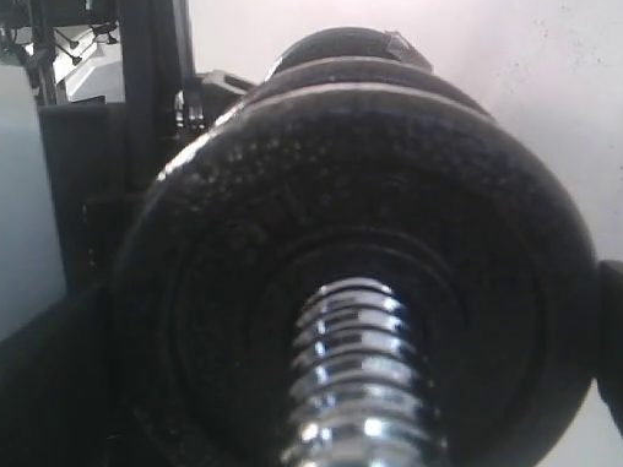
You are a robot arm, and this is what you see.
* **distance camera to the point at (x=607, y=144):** 22.3 cm.
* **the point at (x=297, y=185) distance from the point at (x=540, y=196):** 3.6 cm.
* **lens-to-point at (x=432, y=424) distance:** 7.5 cm.
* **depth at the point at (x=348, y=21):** 39.0 cm.
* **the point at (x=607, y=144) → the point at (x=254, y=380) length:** 18.2 cm.
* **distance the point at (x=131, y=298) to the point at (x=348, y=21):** 33.6 cm.
